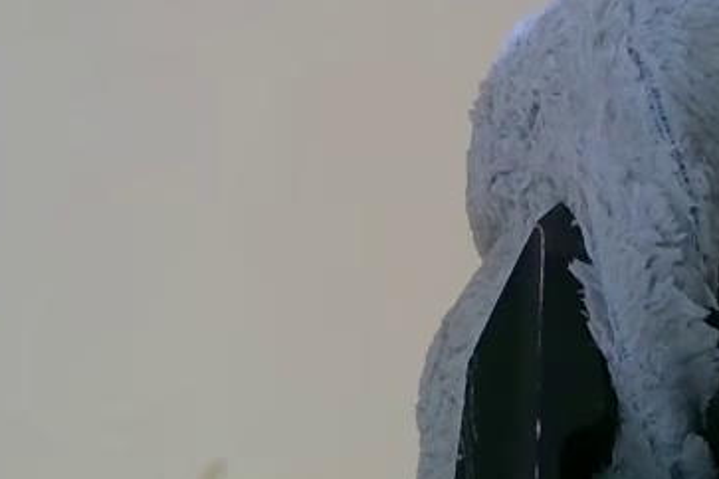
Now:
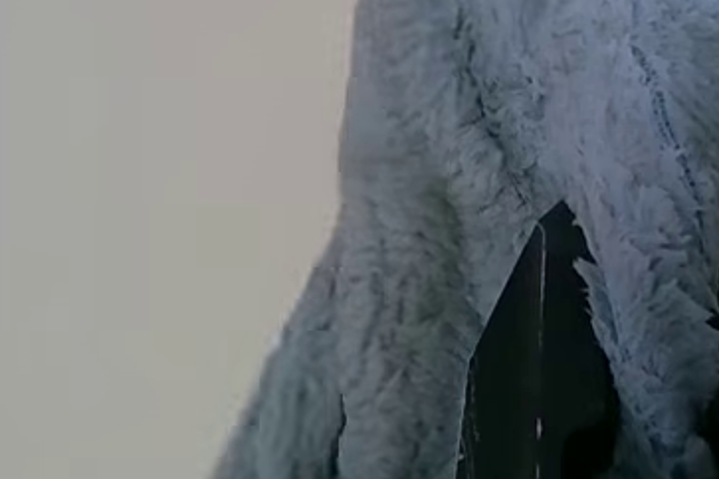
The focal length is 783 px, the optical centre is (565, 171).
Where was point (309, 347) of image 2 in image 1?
out of view
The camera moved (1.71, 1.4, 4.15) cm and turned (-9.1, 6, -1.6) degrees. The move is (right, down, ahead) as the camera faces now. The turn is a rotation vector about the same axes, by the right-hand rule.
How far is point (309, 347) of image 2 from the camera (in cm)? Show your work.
Same point in image 1: out of view, so can't triangulate
Depth by eye ≈ 12.1 cm
